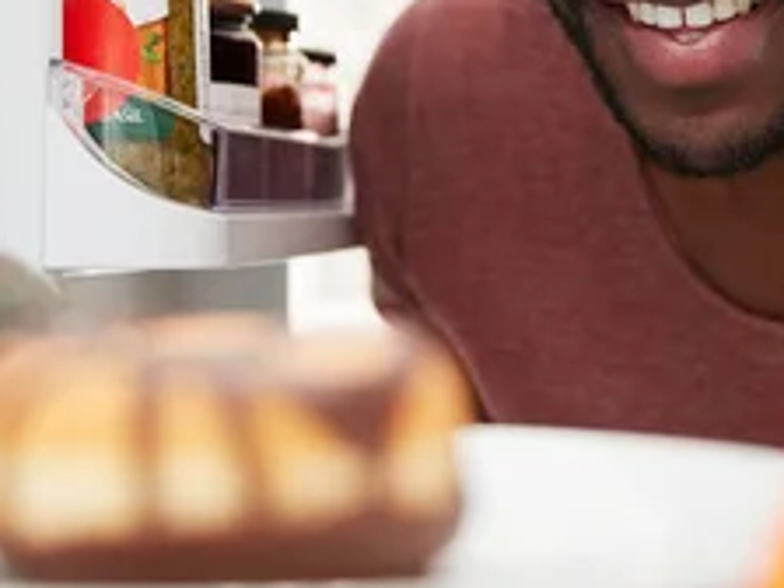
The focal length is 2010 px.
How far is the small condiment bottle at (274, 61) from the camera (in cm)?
160.1
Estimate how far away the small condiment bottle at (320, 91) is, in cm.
177.0
